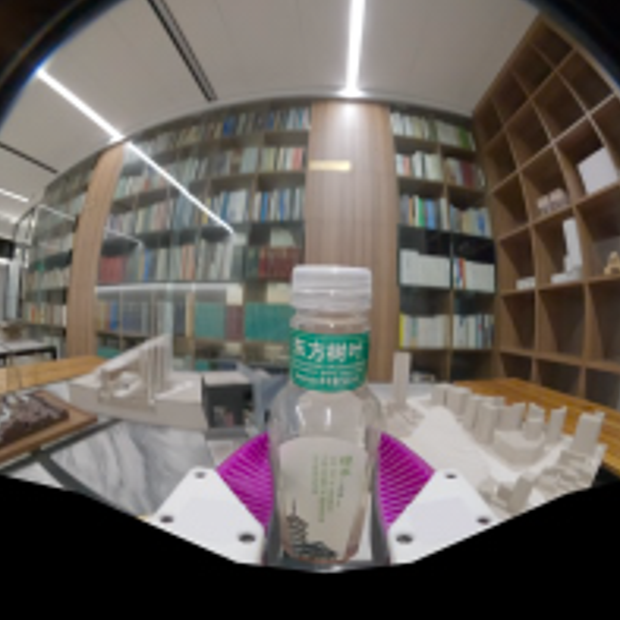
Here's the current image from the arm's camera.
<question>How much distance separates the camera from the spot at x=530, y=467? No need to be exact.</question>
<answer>0.37 meters</answer>
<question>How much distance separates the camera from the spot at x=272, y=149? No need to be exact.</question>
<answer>2.19 meters</answer>
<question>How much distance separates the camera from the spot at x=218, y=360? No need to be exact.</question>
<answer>2.43 meters</answer>
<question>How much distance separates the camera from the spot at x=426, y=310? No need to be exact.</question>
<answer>2.40 meters</answer>
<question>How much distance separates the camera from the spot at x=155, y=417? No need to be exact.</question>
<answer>0.65 meters</answer>
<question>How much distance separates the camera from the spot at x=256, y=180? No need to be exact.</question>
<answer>2.24 meters</answer>
